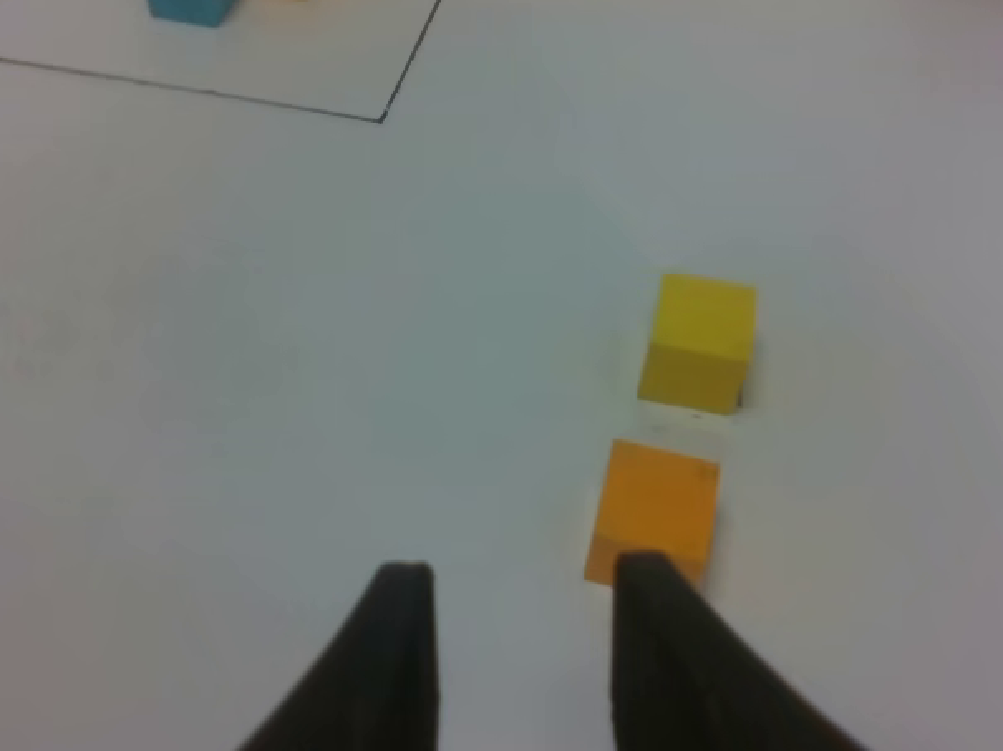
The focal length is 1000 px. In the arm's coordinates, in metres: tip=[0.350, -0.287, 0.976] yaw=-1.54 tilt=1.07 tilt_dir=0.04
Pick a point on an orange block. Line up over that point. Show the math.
Orange block: pixel (660, 493)
Where the gripper would land: below the image
Offset right in the image ≈ 0.060 m
Offset up in the image ≈ 0.139 m
Image right, in the arm's axes = (cos(yaw), sin(yaw)) = (cos(-1.54), sin(-1.54)) = (0.031, -1.000)
Image up, in the arm's axes = (-sin(yaw), cos(yaw)) = (1.000, 0.031)
Move = offset right · image right + offset up · image up = 0.060 · (0.031, -1.000) + 0.139 · (1.000, 0.031) = (0.141, -0.056) m
New position = tip + move = (0.350, -0.287) + (0.141, -0.056) = (0.491, -0.343) m
Distance to move = √(0.141² + (-0.056)²) = 0.152 m
Lined up to begin with (within 0.02 m)? 0.152 ≥ 0.02, so no
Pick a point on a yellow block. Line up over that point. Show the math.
Yellow block: pixel (700, 352)
Where the gripper would land: below the image
Offset right in the image ≈ 0.084 m
Offset up in the image ≈ 0.204 m
Image right, in the arm's axes = (cos(yaw), sin(yaw)) = (cos(-1.54), sin(-1.54)) = (0.031, -1.000)
Image up, in the arm's axes = (-sin(yaw), cos(yaw)) = (1.000, 0.031)
Move = offset right · image right + offset up · image up = 0.084 · (0.031, -1.000) + 0.204 · (1.000, 0.031) = (0.207, -0.078) m
New position = tip + move = (0.350, -0.287) + (0.207, -0.078) = (0.557, -0.365) m
Distance to move = √(0.207² + (-0.078)²) = 0.221 m
Lined up to begin with (within 0.02 m)? 0.221 ≥ 0.02, so no
